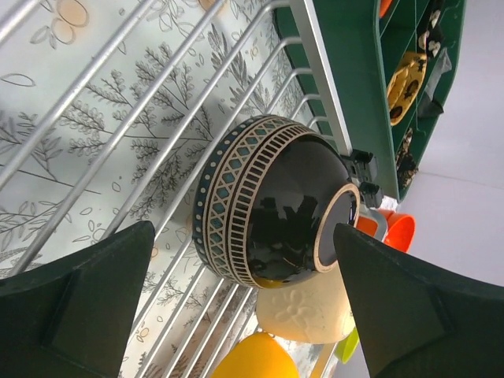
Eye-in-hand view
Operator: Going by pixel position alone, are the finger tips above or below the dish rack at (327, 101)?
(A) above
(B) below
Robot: B
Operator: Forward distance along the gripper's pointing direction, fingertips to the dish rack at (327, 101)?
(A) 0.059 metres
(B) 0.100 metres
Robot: B
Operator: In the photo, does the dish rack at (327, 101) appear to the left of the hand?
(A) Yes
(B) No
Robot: B
